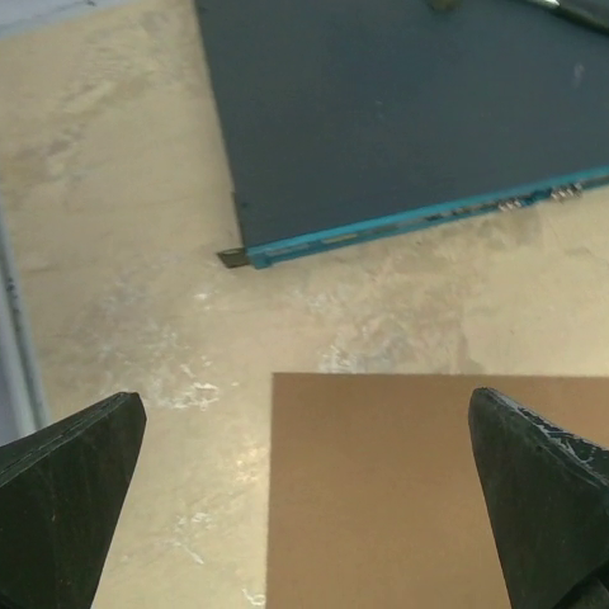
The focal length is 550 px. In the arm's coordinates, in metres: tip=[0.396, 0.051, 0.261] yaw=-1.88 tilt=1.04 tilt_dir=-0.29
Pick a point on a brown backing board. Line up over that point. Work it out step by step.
Brown backing board: pixel (379, 542)
Where the gripper would land: (334, 417)
Error right in the image ≈ 0.030 m
Error up in the image ≈ -0.085 m
Image right, in the arm's axes = (cos(yaw), sin(yaw)) = (cos(-1.88), sin(-1.88)) = (-0.304, -0.953)
Image up, in the arm's axes = (-sin(yaw), cos(yaw)) = (0.953, -0.304)
Move = error right · image right + error up · image up = 0.030 · (-0.304, -0.953) + (-0.085) · (0.953, -0.304) = (-0.090, -0.003) m
Target = tip + move = (0.396, 0.051) + (-0.090, -0.003) = (0.306, 0.048) m
Distance to move = √((-0.090)² + (-0.003)²) = 0.090 m
Lined up to begin with (within 0.02 m)? 0.090 ≥ 0.02, so no
